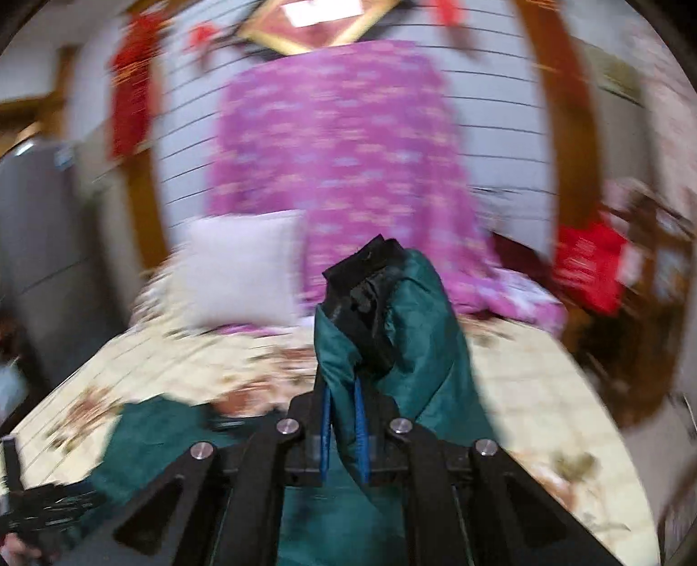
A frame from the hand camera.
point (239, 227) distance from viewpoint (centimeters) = 82
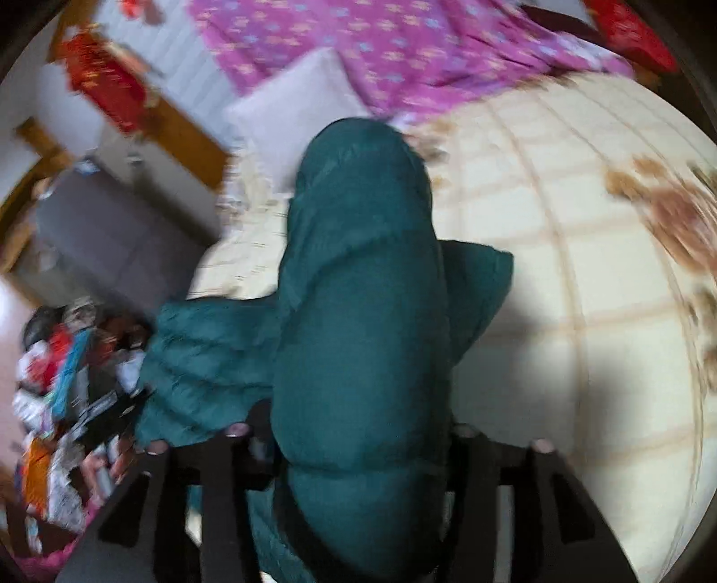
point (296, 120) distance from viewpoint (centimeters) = 66
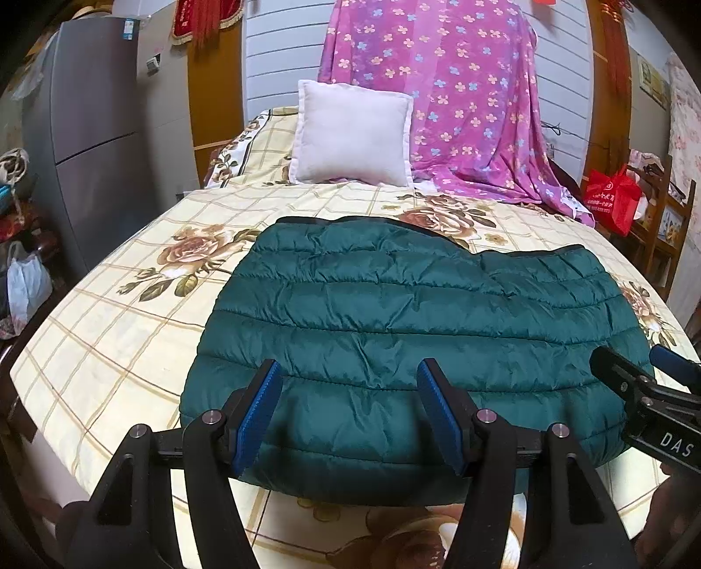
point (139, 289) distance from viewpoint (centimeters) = 36
